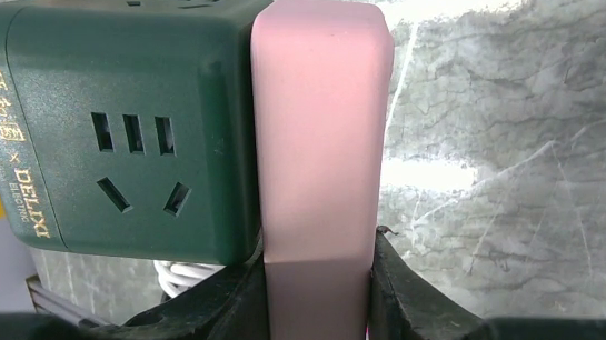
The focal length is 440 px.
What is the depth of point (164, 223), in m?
0.096
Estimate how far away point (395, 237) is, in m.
0.273
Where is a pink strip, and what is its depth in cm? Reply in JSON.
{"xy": [319, 141], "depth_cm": 9.1}
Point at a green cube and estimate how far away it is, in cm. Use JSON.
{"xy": [119, 141], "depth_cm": 8.7}
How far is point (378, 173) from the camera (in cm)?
9.7
